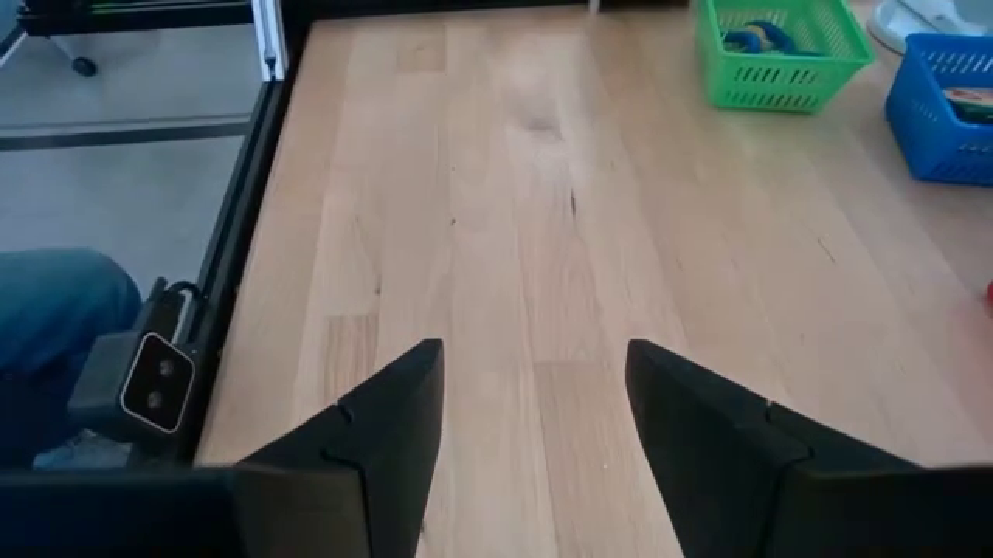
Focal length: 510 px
If the green basket at (761, 82) were picked up and set down at the blue basket at (947, 144), which way would it have moved across the image: left or right?
[A] left
[B] right
[B]
If the gripper moves 20 in forward, will its fingertips overshoot the green basket at (761, 82)?
[A] Yes
[B] No
[A]
Determine whether a 4.2 in forward translation of the gripper leaves the fingertips short of the point level with the blue basket at (947, 144).
[A] No
[B] Yes
[B]
So the gripper's too far from the blue basket at (947, 144) — which way should it move in the image, up or down?
[A] down
[B] up
[B]
